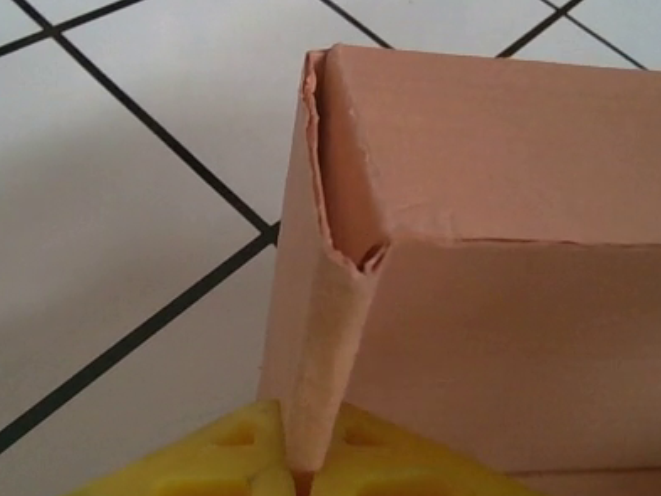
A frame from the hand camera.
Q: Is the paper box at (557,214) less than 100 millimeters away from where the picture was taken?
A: yes
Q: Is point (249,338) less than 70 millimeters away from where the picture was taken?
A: no
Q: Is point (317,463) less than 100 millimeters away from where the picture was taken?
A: yes
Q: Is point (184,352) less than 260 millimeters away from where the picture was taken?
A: yes
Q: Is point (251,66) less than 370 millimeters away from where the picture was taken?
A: yes
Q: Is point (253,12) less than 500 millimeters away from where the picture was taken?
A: yes
